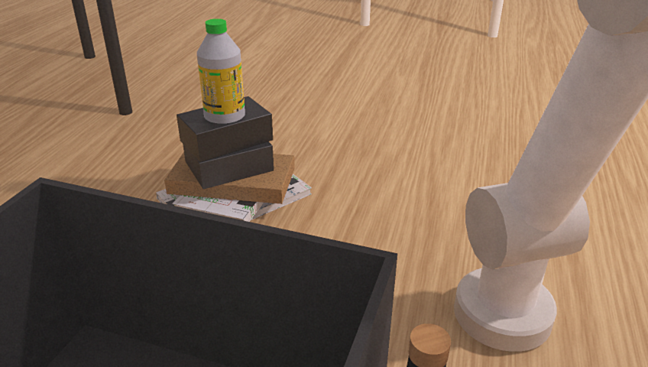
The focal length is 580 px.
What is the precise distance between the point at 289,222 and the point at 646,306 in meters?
0.524

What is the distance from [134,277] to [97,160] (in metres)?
0.505

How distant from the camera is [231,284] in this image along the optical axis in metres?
0.617

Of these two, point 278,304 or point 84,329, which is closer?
point 278,304

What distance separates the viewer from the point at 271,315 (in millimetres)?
622

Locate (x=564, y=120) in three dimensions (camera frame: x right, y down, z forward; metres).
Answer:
(0.220, -0.058, 0.533)

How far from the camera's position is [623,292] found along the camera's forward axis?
80.8 centimetres

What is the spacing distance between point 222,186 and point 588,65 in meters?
0.590

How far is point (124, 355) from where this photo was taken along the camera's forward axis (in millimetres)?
707

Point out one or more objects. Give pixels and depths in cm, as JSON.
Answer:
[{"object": "bottle", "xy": [220, 75], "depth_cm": 84.8}]

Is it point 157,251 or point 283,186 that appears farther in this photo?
point 283,186

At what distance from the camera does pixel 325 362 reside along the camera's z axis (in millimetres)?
634

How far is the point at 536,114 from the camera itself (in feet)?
4.178

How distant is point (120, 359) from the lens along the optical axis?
27.66 inches

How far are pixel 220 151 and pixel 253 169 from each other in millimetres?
66

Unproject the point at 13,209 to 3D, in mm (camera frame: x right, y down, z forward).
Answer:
(-319, 27, 600)

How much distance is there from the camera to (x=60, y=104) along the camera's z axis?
1.303m

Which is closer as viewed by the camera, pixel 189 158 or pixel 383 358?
pixel 383 358
